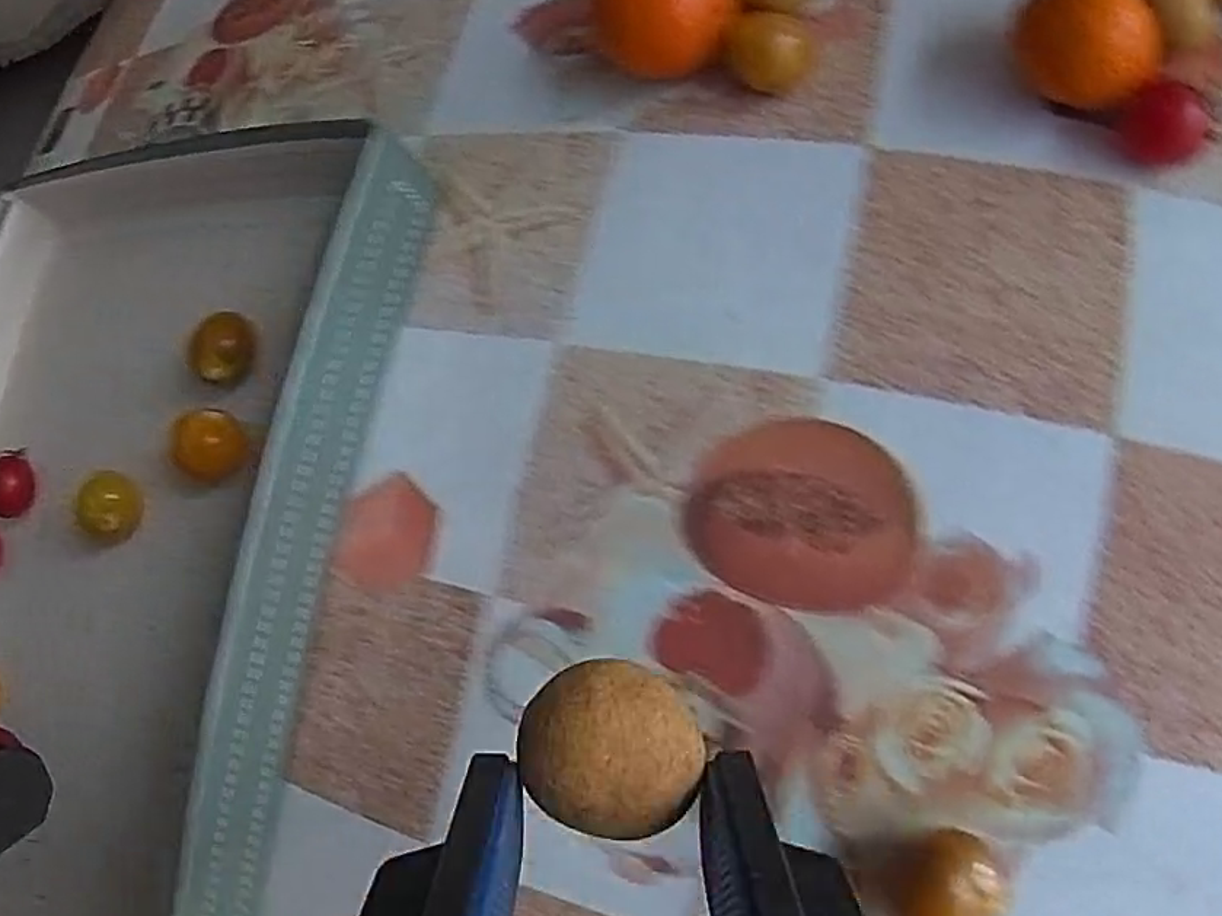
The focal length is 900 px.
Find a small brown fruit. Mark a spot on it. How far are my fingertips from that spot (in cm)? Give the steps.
Where the fingertips would meet: pixel (614, 805), depth ~ 12.9 cm
Small brown fruit: pixel (608, 744), depth ~ 11.2 cm
Forward = object depth - fingertip depth = 11.2 - 12.9 = -1.7 cm
Right of the fingertips ~ -0.1 cm
Down from the fingertips ~ -1.3 cm
Total distance = sqrt(forward**2 + right**2 + down**2) = sqrt((-1.7)**2 + (-0.1)**2 + (-1.3)**2) = 2.1 cm
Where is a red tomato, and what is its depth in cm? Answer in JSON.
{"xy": [1165, 120], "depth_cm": 15.5}
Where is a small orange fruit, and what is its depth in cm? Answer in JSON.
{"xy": [664, 8], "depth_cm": 19.1}
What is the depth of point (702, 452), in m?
0.20
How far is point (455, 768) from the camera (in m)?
0.21
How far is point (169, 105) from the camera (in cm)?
30.1
